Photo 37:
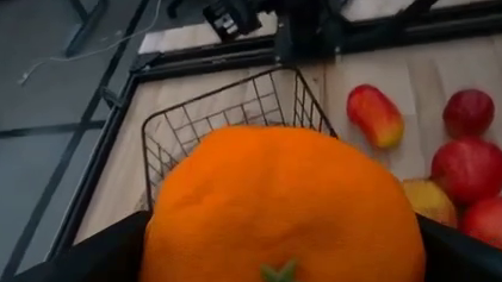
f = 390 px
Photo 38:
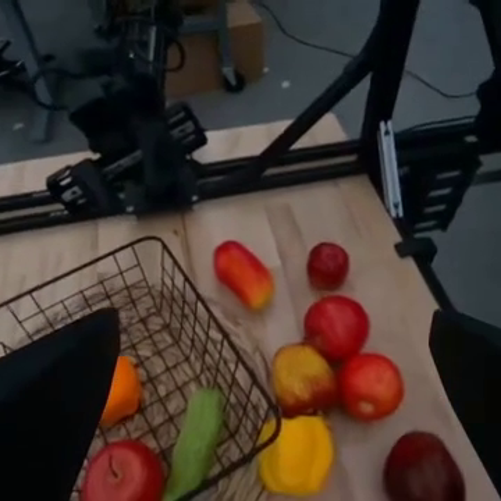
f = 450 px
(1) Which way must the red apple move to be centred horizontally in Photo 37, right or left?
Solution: left
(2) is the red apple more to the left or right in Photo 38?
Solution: right
